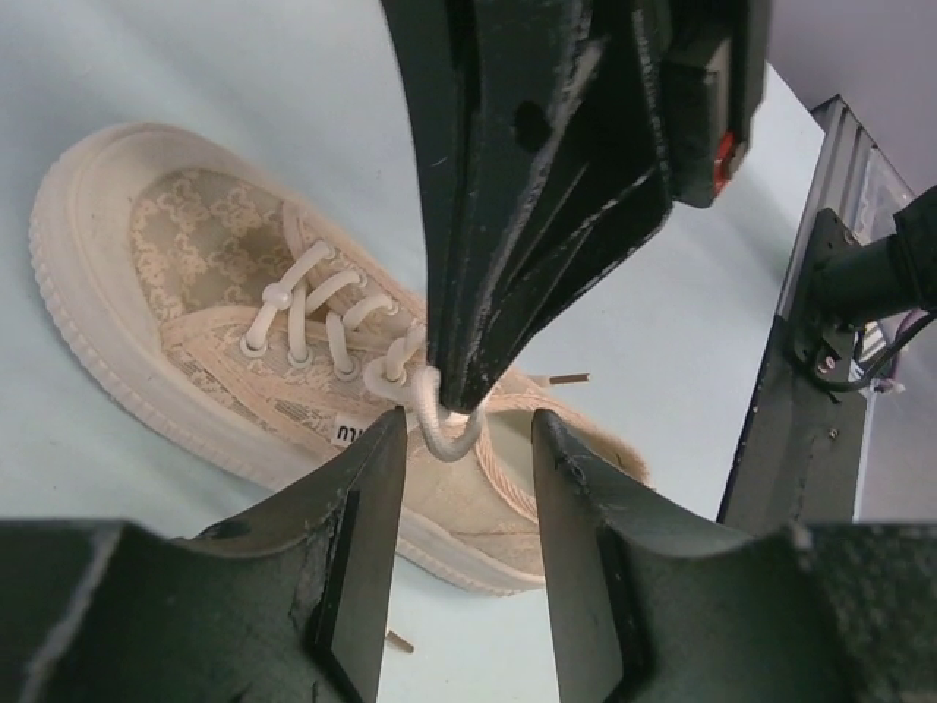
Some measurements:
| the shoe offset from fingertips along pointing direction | 4.8cm |
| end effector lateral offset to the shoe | 7.8cm left |
